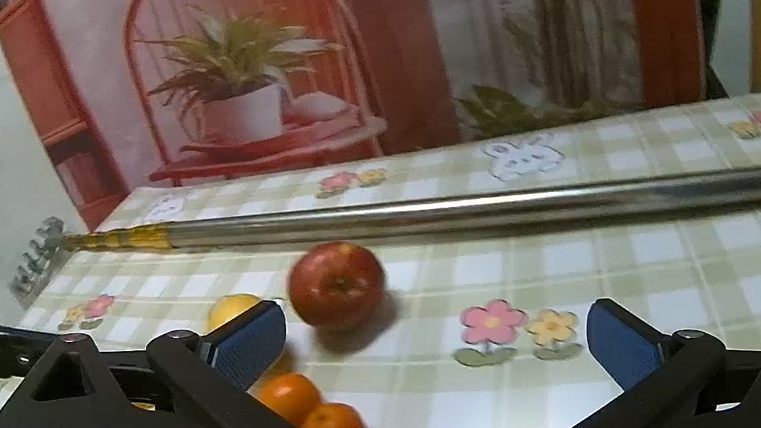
Determine whether the red apple is narrower than 200 millimetres.
yes
Estimate depth: the red apple. (in millimetres)
310
